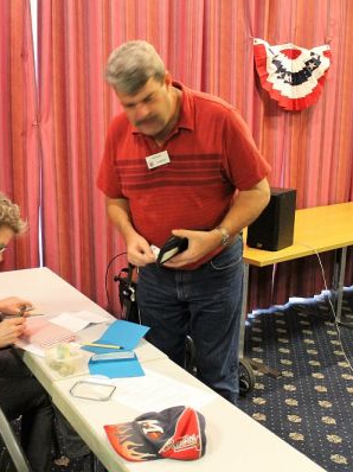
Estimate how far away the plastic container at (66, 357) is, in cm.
155.6
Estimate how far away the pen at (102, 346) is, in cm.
169.7
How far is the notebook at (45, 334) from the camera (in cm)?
181.2
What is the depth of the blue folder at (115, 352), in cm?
168.4
